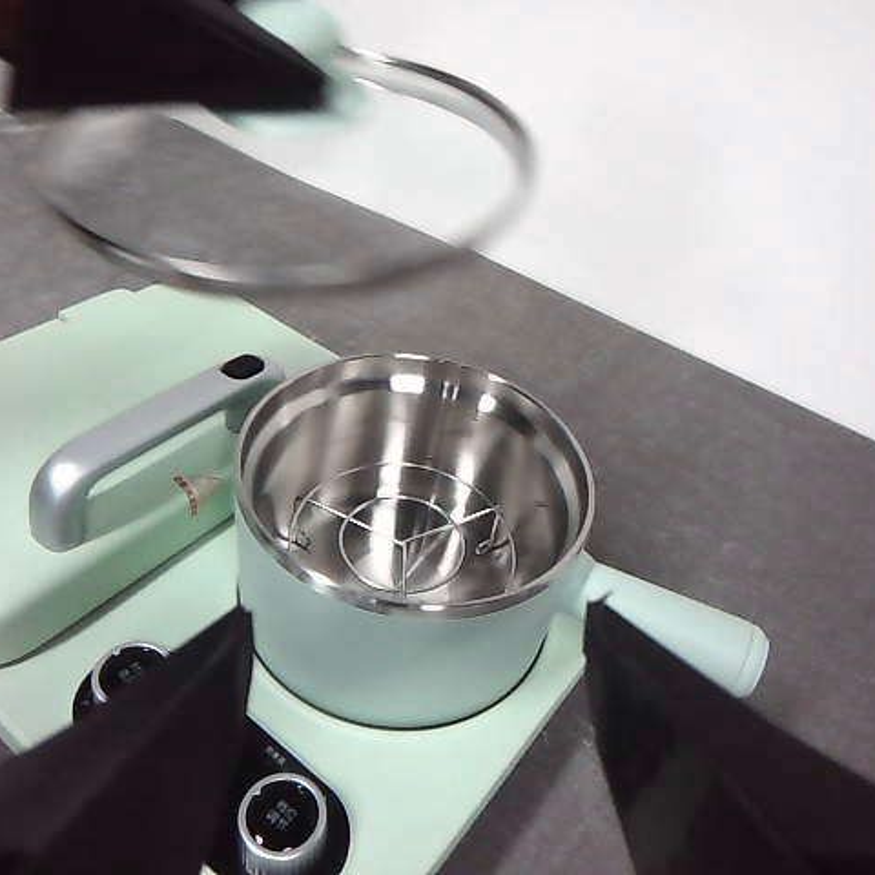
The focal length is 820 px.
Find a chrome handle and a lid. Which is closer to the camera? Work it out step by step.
Chrome handle: pixel (144, 427), depth: about 37.0 cm
Lid: pixel (290, 174), depth: about 88.5 cm
Compare the depths: 37.0 < 88.5
Answer: chrome handle
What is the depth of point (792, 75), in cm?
57.4
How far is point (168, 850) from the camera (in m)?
0.09
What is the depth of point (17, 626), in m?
0.34
